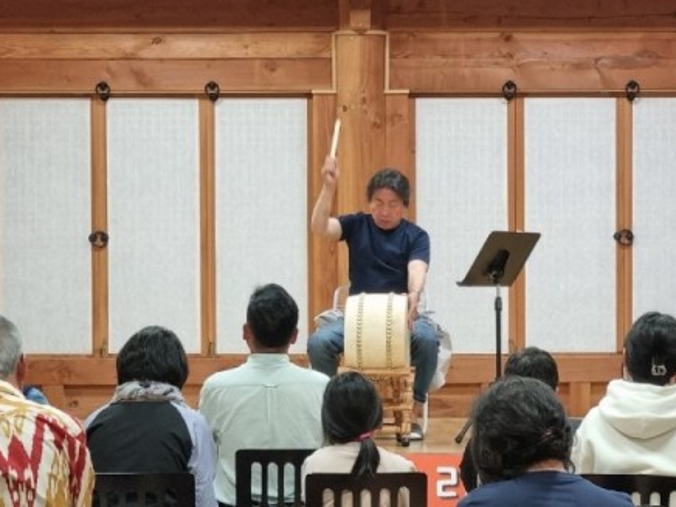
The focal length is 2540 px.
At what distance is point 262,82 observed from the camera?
1508 centimetres

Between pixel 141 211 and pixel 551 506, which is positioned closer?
pixel 551 506

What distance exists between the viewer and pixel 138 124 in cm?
1525

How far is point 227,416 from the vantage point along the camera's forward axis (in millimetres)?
8516

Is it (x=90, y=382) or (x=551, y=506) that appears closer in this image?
(x=551, y=506)

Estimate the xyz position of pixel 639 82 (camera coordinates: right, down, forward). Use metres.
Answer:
(1.80, -1.02, 15.10)

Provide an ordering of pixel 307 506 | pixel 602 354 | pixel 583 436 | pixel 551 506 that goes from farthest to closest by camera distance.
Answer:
pixel 602 354 > pixel 583 436 > pixel 307 506 > pixel 551 506

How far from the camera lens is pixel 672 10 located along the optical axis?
49.8 ft

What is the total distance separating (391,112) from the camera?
14924 mm

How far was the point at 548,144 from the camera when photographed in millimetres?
15249

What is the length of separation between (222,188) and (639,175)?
2.52m

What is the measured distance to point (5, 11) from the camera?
15.1 meters

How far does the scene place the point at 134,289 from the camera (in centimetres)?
1530

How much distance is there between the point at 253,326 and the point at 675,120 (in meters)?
6.85

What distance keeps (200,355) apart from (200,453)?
7742 millimetres

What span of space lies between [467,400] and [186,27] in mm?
2787

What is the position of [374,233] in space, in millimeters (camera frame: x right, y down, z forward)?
(184, -102, 12776)

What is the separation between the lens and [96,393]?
1500 centimetres

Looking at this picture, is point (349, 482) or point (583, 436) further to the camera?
point (583, 436)

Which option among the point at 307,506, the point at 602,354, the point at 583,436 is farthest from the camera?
the point at 602,354

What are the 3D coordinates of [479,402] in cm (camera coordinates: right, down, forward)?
(30, 31, 529)

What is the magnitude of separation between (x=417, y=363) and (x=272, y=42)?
3.24m

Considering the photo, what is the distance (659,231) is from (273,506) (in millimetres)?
7623
